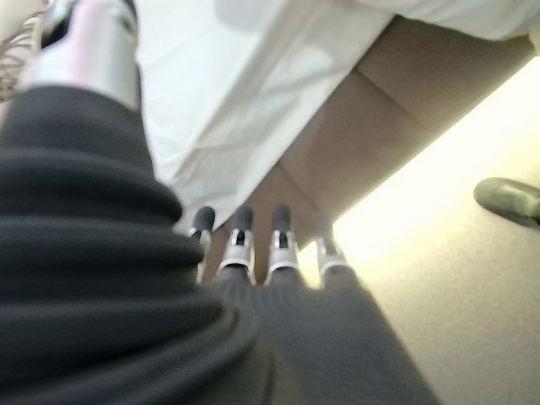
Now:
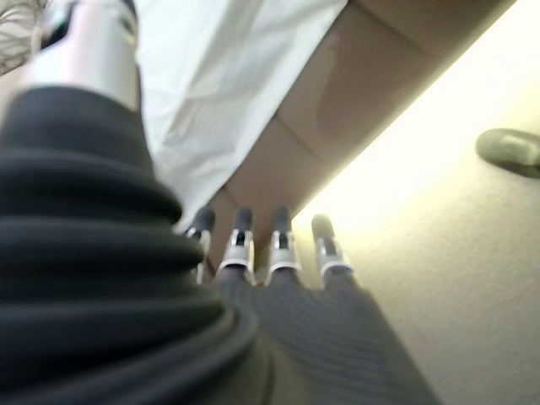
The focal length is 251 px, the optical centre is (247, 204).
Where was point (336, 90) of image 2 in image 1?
[336, 147]
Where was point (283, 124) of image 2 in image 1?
[285, 172]
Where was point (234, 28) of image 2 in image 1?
[245, 90]
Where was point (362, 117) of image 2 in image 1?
[360, 174]
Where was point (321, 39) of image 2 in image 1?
[323, 100]
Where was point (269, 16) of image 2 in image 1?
[277, 80]
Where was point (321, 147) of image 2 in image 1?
[321, 197]
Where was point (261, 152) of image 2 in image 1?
[262, 195]
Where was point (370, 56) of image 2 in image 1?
[369, 120]
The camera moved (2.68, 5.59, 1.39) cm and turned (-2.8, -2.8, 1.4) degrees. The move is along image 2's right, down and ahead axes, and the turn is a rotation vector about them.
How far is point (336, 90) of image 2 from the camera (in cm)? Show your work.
Same point in image 1: (336, 147)
Lens distortion: small
Corrected for the turn = (336, 147) rotated by (2.8, 2.8, -1.4) degrees = (350, 130)
Shift in y = 130 - 90 = 40 px
Pixels from centre = 130 - 204 = -74 px
Depth = (focal length × move down - pixels from centre × move ahead) / shift = (251 × 5.59 - (-74) × 1.39) / 40 = (1403.09 - (-102.86)) / 40 = 1505.95 / 40 = 37.6 cm
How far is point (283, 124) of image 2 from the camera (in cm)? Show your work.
Same point in image 1: (285, 172)
Lens distortion: small
Corrected for the turn = (285, 172) rotated by (2.8, 2.8, -1.4) degrees = (297, 158)
Shift in y = 158 - 124 = 34 px
Pixels from centre = 158 - 204 = -46 px
Depth = (focal length × move down - pixels from centre × move ahead) / shift = (251 × 5.59 - (-46) × 1.39) / 34 = (1403.09 - (-63.94)) / 34 = 1467.03 / 34 = 43.1 cm
